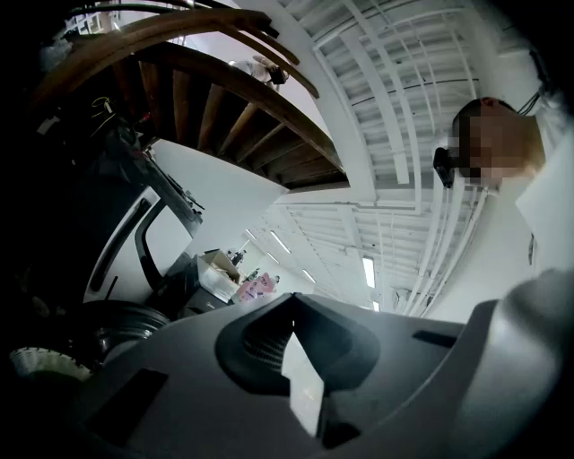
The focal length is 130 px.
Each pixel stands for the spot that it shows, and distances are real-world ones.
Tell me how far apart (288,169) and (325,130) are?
2.825 feet

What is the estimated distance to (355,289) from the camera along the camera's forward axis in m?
3.998

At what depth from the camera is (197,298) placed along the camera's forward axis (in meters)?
0.507

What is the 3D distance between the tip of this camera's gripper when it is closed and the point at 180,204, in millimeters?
725

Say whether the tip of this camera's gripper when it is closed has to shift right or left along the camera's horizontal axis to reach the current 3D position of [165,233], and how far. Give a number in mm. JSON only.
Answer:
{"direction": "left", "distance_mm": 587}

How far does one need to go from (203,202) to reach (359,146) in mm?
1947

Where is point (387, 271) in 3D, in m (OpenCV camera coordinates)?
(2.017, 0.906, 2.373)

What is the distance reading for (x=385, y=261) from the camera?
87.66 inches

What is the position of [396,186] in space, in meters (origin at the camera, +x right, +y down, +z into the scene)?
(1.068, -0.407, 1.108)

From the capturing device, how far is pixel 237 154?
157.0cm

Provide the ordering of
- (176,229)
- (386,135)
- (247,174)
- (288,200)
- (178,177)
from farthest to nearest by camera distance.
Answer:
(288,200) → (247,174) → (178,177) → (386,135) → (176,229)

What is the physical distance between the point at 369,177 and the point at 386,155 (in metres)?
0.320

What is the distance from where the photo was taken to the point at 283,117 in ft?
2.591

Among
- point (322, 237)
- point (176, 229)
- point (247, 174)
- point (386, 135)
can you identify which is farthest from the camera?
point (322, 237)

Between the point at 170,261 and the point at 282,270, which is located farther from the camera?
the point at 282,270

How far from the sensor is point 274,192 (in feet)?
7.528

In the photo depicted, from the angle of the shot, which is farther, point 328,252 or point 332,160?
point 328,252

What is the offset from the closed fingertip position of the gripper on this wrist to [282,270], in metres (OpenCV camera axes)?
(-0.385, 2.070, 6.394)

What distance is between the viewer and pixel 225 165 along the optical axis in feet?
5.606

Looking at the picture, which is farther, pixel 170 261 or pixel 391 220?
pixel 391 220

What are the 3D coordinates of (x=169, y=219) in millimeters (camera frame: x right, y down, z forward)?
(-549, -39, 494)

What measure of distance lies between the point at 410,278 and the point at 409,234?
126.4 cm

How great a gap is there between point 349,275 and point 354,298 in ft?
6.685

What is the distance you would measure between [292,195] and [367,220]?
128.0 centimetres

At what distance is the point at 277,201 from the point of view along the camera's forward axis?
108.13 inches

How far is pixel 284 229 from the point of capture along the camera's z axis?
161.34 inches

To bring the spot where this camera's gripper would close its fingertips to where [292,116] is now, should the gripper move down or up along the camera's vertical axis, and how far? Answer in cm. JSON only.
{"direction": "up", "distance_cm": 88.2}
